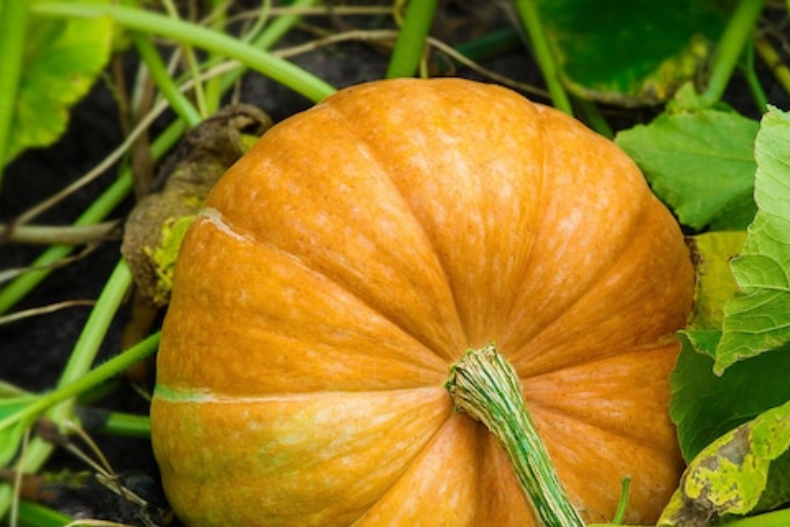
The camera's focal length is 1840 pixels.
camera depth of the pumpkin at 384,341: 0.78 meters
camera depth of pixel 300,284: 0.78 meters
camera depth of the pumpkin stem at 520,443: 0.77 meters
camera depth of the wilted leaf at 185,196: 0.94 meters
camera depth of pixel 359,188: 0.79 meters
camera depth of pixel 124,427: 0.94 meters
